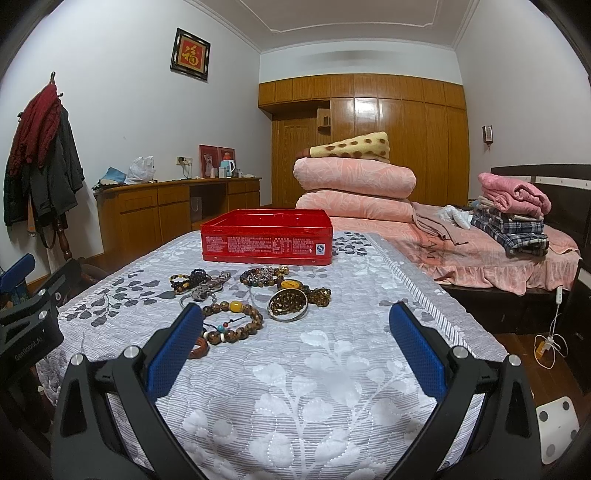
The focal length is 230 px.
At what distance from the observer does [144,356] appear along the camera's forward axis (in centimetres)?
6.1

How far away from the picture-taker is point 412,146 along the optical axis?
2926mm

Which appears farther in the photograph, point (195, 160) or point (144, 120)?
point (195, 160)

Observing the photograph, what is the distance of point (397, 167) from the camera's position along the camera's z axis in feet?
3.447

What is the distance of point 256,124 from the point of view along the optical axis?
361.2cm

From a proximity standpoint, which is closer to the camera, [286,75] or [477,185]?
[477,185]

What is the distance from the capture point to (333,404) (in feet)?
0.415

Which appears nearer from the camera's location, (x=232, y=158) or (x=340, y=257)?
(x=340, y=257)

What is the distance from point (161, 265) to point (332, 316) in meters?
0.322

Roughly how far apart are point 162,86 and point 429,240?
2.749 metres

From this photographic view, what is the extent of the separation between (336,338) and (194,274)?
8.88 inches

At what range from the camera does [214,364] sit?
0.161 meters

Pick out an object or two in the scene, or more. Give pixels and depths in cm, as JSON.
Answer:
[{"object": "long low wooden sideboard", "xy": [166, 211], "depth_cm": 167.2}, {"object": "pink-covered bed", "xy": [480, 255], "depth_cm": 74.7}]

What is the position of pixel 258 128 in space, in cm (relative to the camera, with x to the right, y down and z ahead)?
(-68.3, -202.0, 364.8)

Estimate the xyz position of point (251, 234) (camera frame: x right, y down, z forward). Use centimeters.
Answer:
(-7.7, -1.3, 38.8)

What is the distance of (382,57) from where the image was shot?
8.661ft

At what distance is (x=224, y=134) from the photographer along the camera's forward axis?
9.395 ft

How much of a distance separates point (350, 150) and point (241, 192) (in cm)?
187.7
